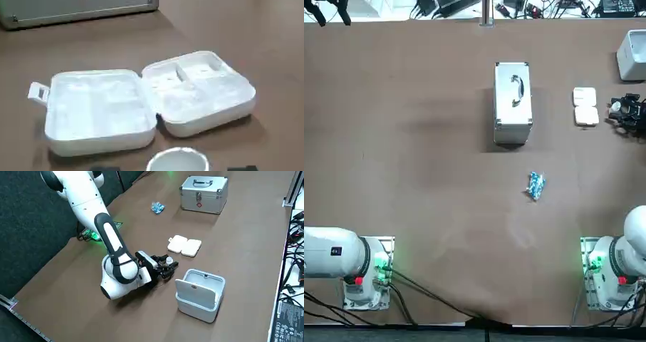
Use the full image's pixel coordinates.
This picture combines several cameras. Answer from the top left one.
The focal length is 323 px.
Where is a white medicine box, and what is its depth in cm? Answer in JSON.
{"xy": [145, 98], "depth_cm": 26.4}
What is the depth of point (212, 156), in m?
0.218
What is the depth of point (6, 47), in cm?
43.2
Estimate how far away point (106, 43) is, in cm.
43.0
